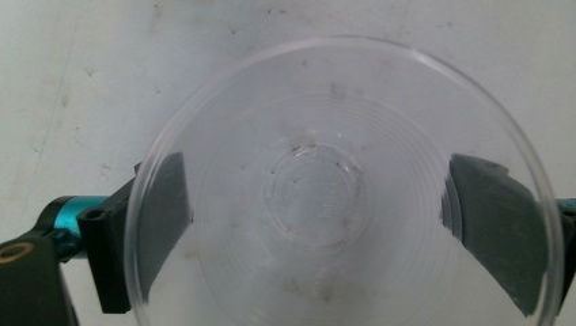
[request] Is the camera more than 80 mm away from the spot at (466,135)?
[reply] yes
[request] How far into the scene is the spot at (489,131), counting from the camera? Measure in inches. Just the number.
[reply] 4.7
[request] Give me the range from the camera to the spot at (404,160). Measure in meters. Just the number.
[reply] 0.136
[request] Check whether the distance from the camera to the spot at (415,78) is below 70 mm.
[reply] no
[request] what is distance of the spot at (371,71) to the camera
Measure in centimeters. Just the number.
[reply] 13.9
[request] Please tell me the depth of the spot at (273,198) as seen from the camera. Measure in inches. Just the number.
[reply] 5.5
